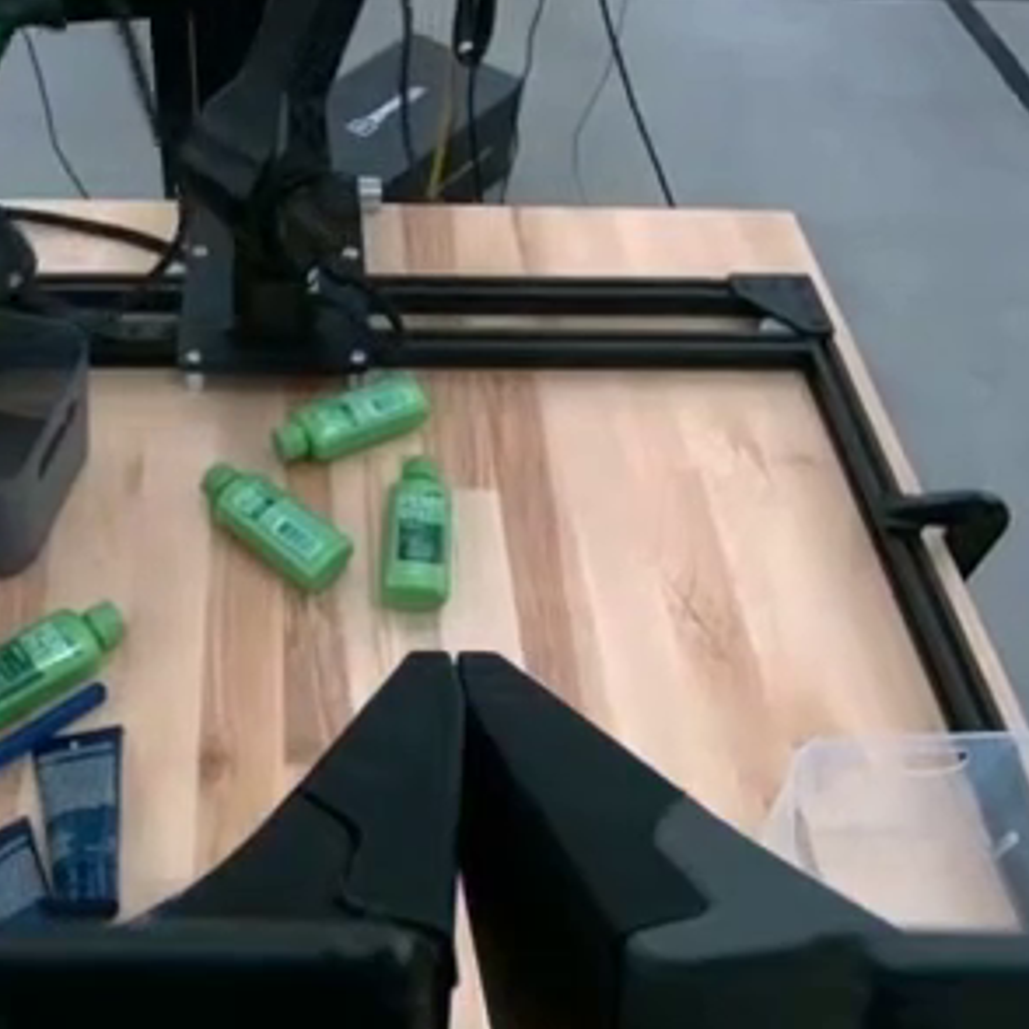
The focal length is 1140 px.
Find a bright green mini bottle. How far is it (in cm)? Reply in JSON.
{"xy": [372, 411], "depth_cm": 71.5}
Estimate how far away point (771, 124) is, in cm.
268.6
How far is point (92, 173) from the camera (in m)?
2.226
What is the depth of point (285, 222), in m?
0.663
